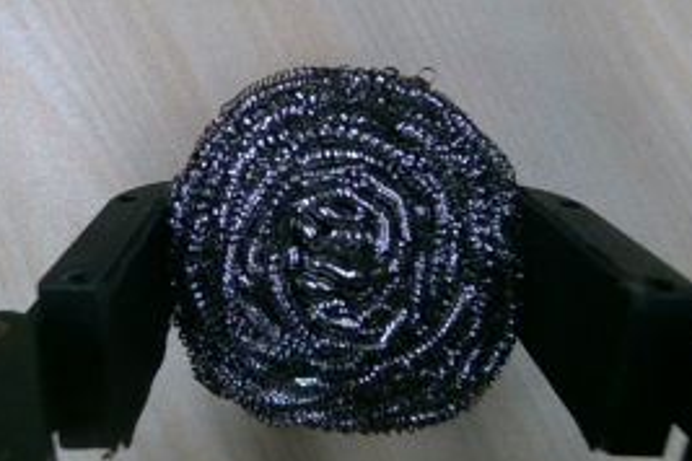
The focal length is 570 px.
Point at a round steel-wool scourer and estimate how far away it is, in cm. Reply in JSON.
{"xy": [348, 268], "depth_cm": 7.1}
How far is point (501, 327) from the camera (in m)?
0.07
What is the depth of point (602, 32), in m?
0.12
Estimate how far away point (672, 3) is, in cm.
12.0
